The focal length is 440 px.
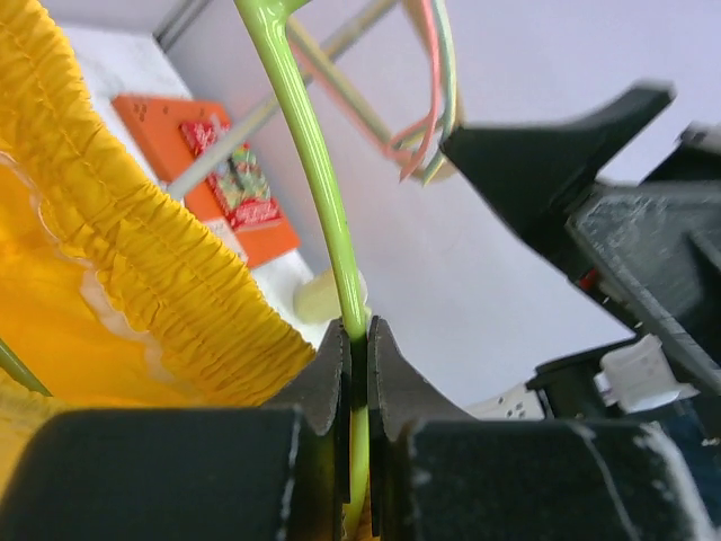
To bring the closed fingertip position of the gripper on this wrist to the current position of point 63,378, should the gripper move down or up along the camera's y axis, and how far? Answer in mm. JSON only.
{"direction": "down", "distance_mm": 25}

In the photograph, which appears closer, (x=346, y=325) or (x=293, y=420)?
(x=293, y=420)

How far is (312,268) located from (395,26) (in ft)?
1.545

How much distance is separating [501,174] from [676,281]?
97mm

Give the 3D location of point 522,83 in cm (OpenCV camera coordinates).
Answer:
(24.0, -29.1, 67.9)

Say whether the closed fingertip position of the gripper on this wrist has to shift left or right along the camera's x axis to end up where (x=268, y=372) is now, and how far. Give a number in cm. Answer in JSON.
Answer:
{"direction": "left", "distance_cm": 3.6}

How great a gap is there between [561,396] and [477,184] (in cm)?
35.9

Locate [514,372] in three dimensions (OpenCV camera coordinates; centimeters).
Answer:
(29.5, 20.1, 88.2)

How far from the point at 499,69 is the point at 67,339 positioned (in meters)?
0.690

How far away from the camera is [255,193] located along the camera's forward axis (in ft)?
2.578

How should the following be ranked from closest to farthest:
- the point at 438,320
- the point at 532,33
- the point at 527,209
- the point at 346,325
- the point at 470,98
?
the point at 346,325, the point at 527,209, the point at 532,33, the point at 470,98, the point at 438,320

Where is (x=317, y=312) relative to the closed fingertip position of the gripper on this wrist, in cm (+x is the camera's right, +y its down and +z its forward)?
(-8.5, 5.2, 61.8)

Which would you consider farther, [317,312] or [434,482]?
[317,312]

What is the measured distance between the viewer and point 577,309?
2.594 feet

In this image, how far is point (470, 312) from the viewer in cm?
85.8

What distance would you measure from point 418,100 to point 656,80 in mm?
347

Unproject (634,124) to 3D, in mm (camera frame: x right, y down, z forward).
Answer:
(135, -74, 220)

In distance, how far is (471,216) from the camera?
2.577ft

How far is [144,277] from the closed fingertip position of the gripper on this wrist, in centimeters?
8.7

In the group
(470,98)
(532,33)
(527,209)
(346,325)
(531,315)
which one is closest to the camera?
(346,325)

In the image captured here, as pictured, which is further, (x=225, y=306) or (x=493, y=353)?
(x=493, y=353)

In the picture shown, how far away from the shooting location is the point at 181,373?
0.572 ft

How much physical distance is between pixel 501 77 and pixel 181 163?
0.517m

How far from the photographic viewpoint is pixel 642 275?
136 millimetres

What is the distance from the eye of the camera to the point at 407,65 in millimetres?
724

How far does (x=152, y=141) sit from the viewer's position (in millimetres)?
653

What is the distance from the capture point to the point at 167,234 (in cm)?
16.7
